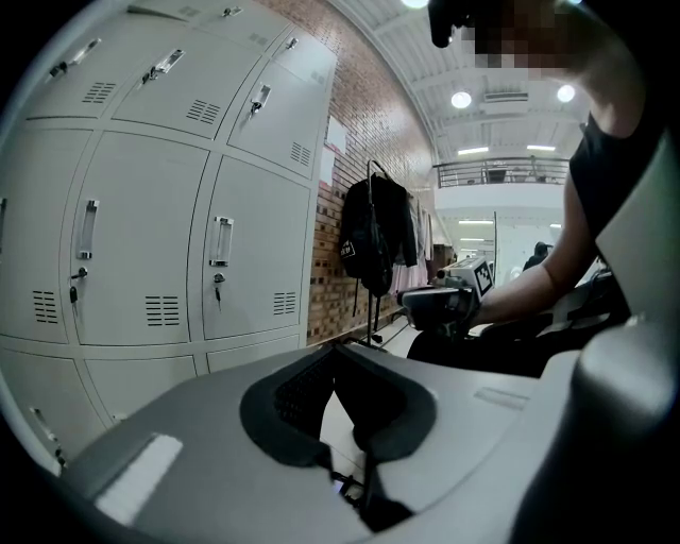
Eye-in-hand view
[request] Depth estimate for the spot at <412, 243>, please.
[reply] about 105.5cm
